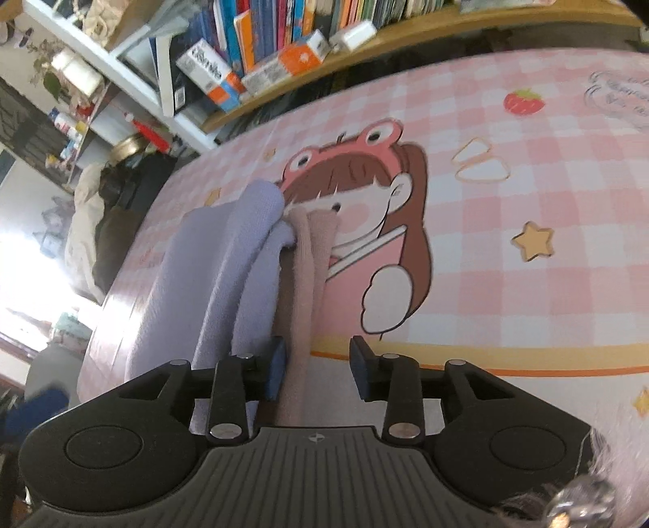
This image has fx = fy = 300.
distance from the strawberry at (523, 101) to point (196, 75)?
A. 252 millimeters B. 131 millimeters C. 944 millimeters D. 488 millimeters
D

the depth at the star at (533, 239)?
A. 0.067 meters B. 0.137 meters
B

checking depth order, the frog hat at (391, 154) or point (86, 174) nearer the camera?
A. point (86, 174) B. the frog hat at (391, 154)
B

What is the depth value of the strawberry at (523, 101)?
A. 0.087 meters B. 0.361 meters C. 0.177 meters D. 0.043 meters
C

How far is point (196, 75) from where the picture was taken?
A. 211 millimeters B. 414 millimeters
B

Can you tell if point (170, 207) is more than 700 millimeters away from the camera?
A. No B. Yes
A

